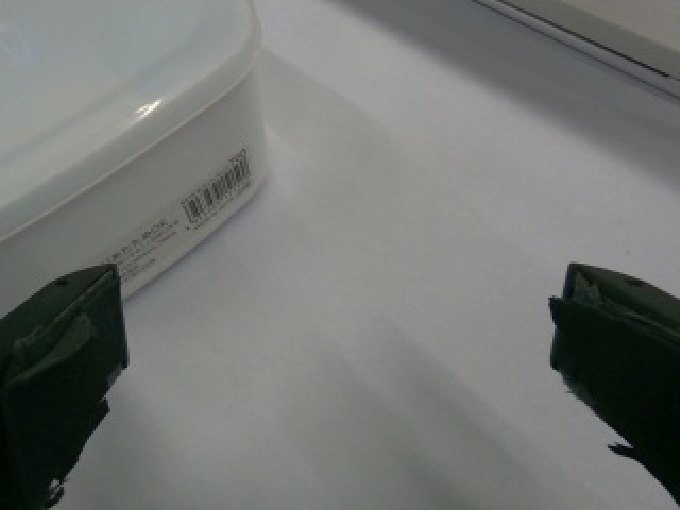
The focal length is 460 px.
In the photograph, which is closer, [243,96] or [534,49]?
[243,96]

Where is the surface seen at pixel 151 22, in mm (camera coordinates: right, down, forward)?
(-50, -62, 119)

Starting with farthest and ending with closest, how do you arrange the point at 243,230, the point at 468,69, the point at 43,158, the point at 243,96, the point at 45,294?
the point at 468,69
the point at 243,230
the point at 243,96
the point at 43,158
the point at 45,294

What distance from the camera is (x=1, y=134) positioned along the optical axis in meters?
0.10

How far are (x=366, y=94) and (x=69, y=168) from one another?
133 millimetres

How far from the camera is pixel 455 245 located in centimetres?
16.1

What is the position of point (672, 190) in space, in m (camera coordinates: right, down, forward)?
(0.117, -0.023, 0.173)

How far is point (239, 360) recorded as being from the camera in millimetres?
140

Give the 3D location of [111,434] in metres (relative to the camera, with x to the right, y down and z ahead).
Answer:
(-0.066, 0.052, 0.128)

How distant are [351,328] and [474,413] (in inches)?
1.67

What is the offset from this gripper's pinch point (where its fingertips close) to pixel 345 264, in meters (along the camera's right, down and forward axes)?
(0.003, -0.003, 0.044)

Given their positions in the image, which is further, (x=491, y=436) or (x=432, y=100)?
(x=432, y=100)

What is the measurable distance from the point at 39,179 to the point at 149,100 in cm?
3.0

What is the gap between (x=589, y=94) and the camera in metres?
0.20

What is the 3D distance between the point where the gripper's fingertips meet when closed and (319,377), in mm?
40

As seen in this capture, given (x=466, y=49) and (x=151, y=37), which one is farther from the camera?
(x=466, y=49)

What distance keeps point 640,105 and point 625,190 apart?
1.80 inches

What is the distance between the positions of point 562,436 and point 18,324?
0.13m

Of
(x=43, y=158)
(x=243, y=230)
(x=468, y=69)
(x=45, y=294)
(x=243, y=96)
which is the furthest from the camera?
(x=468, y=69)

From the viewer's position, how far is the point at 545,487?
12.5cm

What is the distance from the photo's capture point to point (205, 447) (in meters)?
0.13

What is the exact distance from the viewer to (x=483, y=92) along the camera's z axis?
198 mm

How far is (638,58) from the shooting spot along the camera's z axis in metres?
0.20

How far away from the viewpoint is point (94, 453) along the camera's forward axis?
125mm

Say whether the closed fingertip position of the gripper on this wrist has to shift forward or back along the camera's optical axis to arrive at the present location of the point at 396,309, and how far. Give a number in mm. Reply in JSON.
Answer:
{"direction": "forward", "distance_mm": 37}

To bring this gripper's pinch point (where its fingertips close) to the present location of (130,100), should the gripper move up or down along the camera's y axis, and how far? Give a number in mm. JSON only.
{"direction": "up", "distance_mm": 43}

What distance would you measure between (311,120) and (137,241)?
0.303ft
